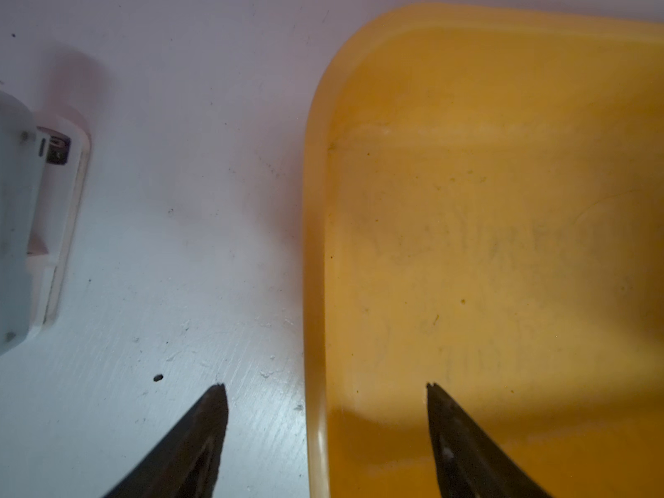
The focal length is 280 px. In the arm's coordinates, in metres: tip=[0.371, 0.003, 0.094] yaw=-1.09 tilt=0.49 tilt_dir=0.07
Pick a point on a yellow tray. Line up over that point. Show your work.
Yellow tray: pixel (513, 139)
Going straight down, the gripper lands at: (319, 395)
Gap right in the image ≈ 0.144 m
Gap up in the image ≈ 0.112 m
Image right, in the arm's axes = (cos(yaw), sin(yaw)) = (cos(-1.09), sin(-1.09)) = (0.462, -0.887)
Image up, in the arm's axes = (-sin(yaw), cos(yaw)) = (0.887, 0.462)
Move = gap right × image right + gap up × image up = 0.144 × (0.462, -0.887) + 0.112 × (0.887, 0.462) = (0.166, -0.076) m
New position = tip + move = (0.371, 0.003) + (0.166, -0.076) = (0.537, -0.073) m
Distance to move = √(0.166² + (-0.076)²) = 0.183 m
Already lined up (within 0.02 m)? 0.183 ≥ 0.02, so no
